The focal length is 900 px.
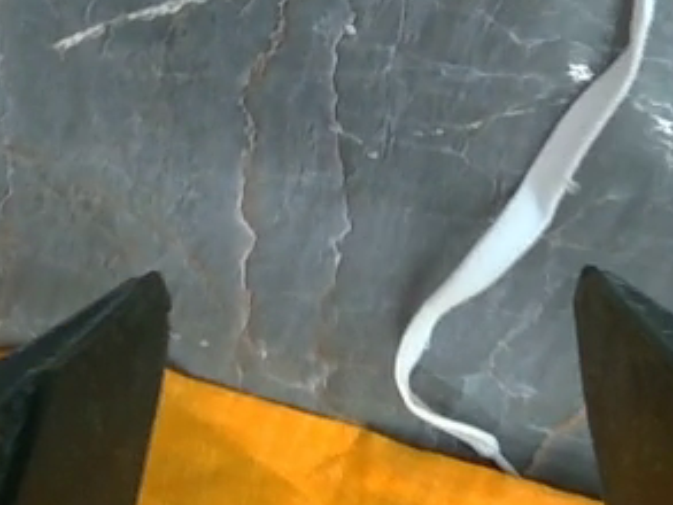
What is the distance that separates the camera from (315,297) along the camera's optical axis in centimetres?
21.6

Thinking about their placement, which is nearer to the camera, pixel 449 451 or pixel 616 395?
pixel 616 395

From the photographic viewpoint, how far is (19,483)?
0.090 metres

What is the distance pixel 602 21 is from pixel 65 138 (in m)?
0.117

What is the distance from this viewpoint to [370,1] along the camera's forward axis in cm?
17.7

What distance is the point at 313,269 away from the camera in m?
0.212

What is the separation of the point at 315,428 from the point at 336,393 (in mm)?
11

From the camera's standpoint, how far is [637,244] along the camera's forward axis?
20.2cm

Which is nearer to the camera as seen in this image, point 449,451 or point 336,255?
point 336,255

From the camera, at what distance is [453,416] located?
9.16 inches

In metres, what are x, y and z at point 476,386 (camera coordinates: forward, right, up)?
(0.227, 0.035, -0.033)

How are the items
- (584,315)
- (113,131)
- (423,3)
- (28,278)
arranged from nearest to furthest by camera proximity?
(584,315)
(423,3)
(113,131)
(28,278)

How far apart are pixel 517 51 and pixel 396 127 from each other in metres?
0.030

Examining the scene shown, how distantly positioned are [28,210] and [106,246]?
0.063 ft

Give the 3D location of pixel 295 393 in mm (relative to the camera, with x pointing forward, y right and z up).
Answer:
(232, -10, -35)

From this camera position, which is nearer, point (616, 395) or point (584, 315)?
point (616, 395)

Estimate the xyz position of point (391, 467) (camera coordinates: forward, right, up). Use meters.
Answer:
(0.231, 0.014, -0.054)

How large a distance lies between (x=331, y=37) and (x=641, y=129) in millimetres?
69

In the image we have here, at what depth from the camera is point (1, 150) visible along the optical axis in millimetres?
201

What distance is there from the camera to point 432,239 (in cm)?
20.6

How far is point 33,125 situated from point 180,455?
8.5 centimetres

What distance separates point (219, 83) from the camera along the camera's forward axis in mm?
189

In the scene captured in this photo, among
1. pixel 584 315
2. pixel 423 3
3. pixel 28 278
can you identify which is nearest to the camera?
pixel 584 315
